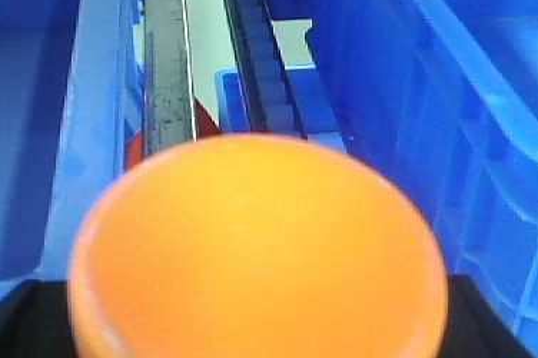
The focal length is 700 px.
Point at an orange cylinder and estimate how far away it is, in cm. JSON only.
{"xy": [259, 297], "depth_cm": 8.2}
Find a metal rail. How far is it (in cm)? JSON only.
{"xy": [168, 53], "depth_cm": 54.3}
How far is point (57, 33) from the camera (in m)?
0.576
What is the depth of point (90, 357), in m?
0.081
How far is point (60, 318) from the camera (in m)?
0.099
